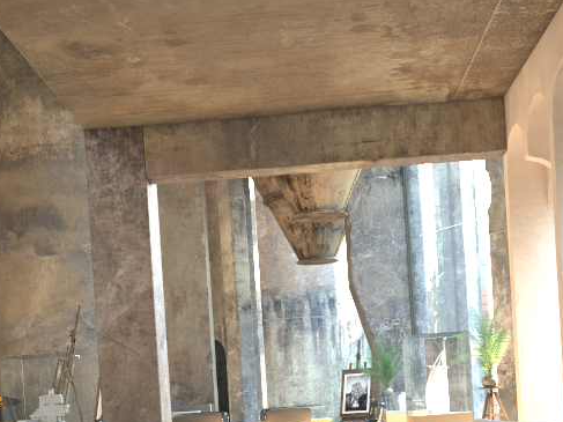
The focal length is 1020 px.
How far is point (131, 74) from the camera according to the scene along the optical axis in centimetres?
921

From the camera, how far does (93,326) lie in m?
24.1

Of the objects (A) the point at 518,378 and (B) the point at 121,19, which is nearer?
(B) the point at 121,19

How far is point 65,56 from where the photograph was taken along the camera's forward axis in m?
8.66

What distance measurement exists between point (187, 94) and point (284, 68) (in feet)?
3.41

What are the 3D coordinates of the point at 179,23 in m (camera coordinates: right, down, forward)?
(-0.78, -1.38, 8.17)

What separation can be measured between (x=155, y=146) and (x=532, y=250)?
3962 millimetres

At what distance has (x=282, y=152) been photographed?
10.6 m

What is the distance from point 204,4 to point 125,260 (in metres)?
3.47

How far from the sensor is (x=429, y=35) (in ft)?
28.9

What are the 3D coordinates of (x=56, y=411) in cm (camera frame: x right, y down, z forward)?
(-562, 489, 2476)

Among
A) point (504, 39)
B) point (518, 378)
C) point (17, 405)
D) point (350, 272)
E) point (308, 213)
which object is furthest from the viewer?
point (17, 405)

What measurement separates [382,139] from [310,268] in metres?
13.5

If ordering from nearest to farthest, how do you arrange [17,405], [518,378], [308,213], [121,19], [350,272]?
[121,19] < [518,378] < [308,213] < [350,272] < [17,405]

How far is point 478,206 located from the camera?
3925 centimetres

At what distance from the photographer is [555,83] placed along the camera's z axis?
28.4 ft

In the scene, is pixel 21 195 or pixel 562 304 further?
pixel 21 195

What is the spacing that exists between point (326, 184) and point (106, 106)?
5.45m

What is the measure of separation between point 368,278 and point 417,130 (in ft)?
21.3

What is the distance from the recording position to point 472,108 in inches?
420

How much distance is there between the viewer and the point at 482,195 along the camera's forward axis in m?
38.7

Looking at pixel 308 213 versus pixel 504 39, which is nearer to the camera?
pixel 504 39

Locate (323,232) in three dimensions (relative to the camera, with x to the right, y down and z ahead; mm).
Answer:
(785, 426, 19574)
